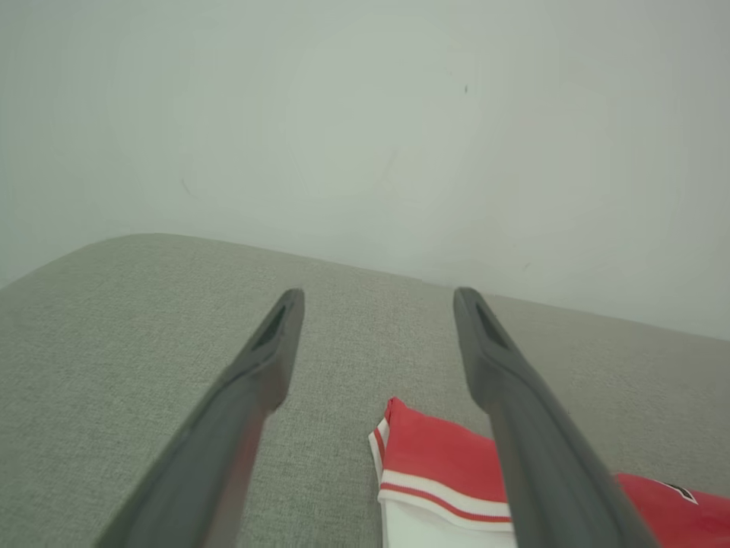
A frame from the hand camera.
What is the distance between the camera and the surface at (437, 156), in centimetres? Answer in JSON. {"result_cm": 57.7}
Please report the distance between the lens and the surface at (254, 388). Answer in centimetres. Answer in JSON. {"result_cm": 7.7}
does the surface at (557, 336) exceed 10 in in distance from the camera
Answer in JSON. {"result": true}
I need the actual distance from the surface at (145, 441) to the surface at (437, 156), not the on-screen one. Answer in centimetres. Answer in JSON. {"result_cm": 52.1}
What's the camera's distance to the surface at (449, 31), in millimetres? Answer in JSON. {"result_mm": 512}
